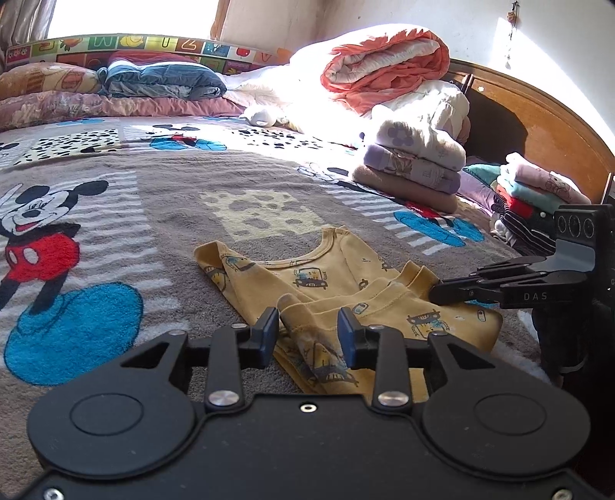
Prompt: What is the distance between the spot at x=457, y=154 and the blanket at x=162, y=215, measured point to point? I need it in inches. Number only.
Response: 21.2

Prompt: Which is the closer of the two, the yellow shirt at x=338, y=277 or the spot at x=196, y=269?
Response: spot at x=196, y=269

Prompt: What's the z-distance of the blanket at x=162, y=215 from the camera? I need it in inches. Number only.
Response: 11.3

Prompt: What is the depth value of the spot at x=457, y=154? I need it in inches. Number only.
Response: 20.0

